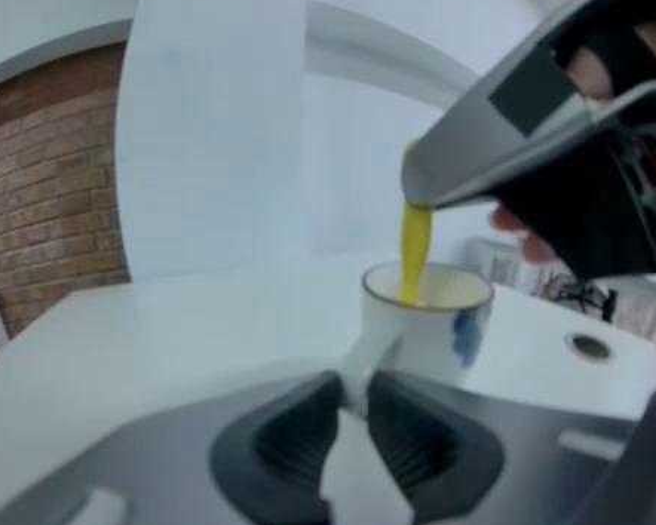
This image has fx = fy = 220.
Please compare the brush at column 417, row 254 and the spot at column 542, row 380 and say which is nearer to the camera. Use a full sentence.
Of the brush at column 417, row 254 and the spot at column 542, row 380, the shallower in depth is the brush at column 417, row 254.
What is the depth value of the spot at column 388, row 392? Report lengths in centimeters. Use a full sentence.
In this image, the depth of the spot at column 388, row 392 is roughly 8.6 cm.
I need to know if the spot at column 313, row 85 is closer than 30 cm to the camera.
no
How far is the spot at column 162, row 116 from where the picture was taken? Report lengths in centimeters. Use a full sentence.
The spot at column 162, row 116 appears at a camera distance of 34.7 cm.
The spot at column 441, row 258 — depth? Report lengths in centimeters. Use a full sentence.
In camera coordinates, the spot at column 441, row 258 has a depth of 97.3 cm.
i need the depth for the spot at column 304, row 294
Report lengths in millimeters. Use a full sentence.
The depth of the spot at column 304, row 294 is 341 mm.
